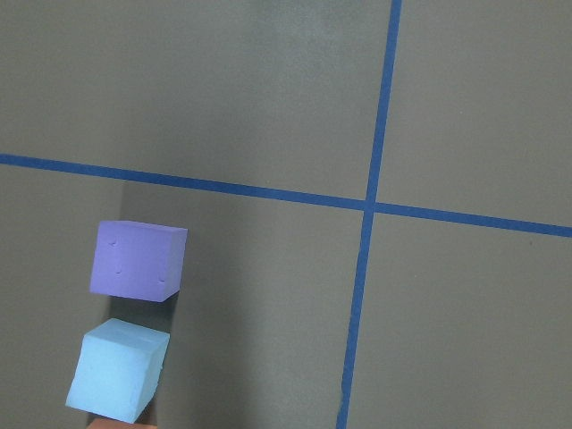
What's the camera's distance to point (x=130, y=223) (cm)?
=> 36.0
How far from point (x=39, y=29) is point (x=555, y=164) (cm)?
=> 52.2
what is distance of point (x=39, y=29) to the camera
Use cm.
=> 40.0
What is the depth value of point (x=206, y=163) (cm)?
=> 40.1
